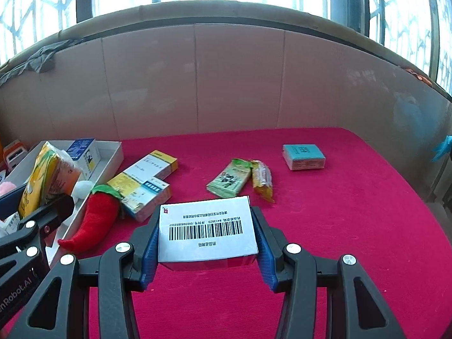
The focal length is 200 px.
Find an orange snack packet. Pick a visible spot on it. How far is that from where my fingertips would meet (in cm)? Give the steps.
Where the fingertips would meet: at (207, 213), depth ≈ 12.9 cm
Orange snack packet: at (262, 182), depth ≈ 27.9 cm
Forward = object depth − fingertip depth = 27.9 − 12.9 = 15.0 cm
Right of the fingertips ≈ 8.1 cm
Down from the fingertips ≈ -0.1 cm
Distance = √(forward² + right² + down²) = √(15.0² + 8.1² + (-0.1)²) = 17.0 cm
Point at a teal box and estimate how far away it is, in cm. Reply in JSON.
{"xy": [303, 157], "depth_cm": 32.3}
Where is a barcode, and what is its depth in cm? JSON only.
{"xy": [207, 229], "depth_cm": 9.2}
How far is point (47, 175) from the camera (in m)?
0.103
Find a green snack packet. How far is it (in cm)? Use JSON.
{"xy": [231, 182], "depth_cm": 30.2}
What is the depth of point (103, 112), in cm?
41.2
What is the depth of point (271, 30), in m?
0.343
